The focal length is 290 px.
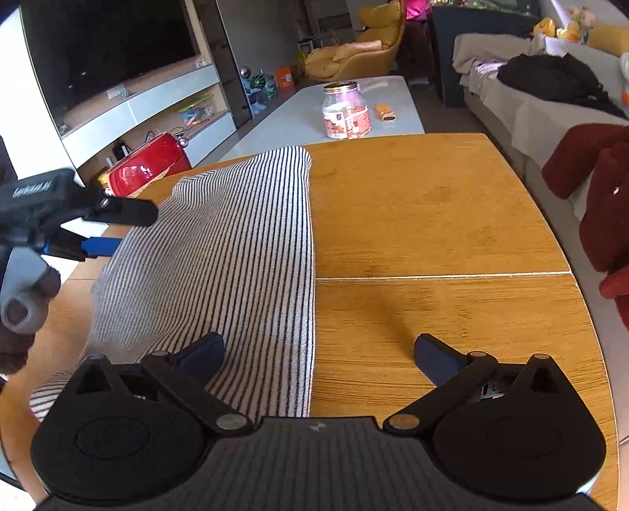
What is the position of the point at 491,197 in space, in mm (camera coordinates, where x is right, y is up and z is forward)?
(160, 65, 233)

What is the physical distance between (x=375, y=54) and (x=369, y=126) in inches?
63.67

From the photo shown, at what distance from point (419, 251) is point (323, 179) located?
15.5 centimetres

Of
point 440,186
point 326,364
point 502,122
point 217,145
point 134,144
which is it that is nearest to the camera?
point 326,364

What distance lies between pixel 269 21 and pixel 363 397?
5139 millimetres

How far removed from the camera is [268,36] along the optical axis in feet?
11.185

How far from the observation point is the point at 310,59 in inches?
81.87

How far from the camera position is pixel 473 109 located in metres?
1.590

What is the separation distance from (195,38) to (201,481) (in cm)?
302.6

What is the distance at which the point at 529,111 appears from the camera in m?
0.754

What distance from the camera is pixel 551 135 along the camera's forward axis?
63.9 cm

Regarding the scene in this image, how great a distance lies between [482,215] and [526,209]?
0.049 meters

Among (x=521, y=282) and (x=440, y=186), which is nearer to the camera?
(x=521, y=282)

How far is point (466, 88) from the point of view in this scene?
5.402ft

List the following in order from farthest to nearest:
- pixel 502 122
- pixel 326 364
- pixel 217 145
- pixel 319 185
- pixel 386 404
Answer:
pixel 217 145 > pixel 502 122 > pixel 319 185 > pixel 326 364 > pixel 386 404

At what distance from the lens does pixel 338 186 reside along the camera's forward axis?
29.8cm

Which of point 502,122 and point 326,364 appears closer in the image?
point 326,364

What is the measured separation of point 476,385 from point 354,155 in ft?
1.068

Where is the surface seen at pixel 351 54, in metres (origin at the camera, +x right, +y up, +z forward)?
(0.249, 1.575, 1.745)

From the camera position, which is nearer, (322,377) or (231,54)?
(322,377)

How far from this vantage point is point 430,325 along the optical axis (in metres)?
0.163

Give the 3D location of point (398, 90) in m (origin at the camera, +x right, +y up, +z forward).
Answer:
(0.340, 0.751, 1.049)

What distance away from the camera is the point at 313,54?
6.827 ft
